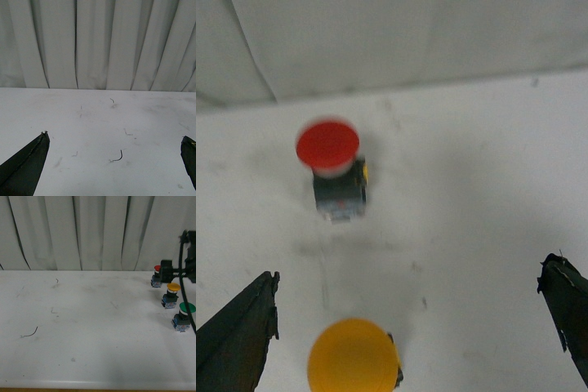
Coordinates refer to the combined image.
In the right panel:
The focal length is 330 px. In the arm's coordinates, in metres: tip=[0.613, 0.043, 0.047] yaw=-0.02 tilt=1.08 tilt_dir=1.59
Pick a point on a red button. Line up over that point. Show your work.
Red button: at (330, 163)
Spot straight below the gripper: (391, 336)
Offset right in the image ~ -0.033 m
Offset up in the image ~ 0.075 m
Image right, in the arm's axes = (cos(yaw), sin(yaw)) = (cos(-0.02), sin(-0.02)) = (1.000, -0.020)
Image up, in the arm's axes = (-sin(yaw), cos(yaw)) = (0.020, 1.000)
Move = offset right * image right + offset up * image up = -0.033 * (1.000, -0.020) + 0.075 * (0.020, 1.000) = (-0.032, 0.076) m
New position = tip + move = (0.613, 0.043) + (-0.032, 0.076) = (0.581, 0.119) m
Length of the move = sqrt((-0.032)**2 + 0.076**2) = 0.082 m
Already lined up (within 0.02 m)? 0.082 >= 0.02, so no
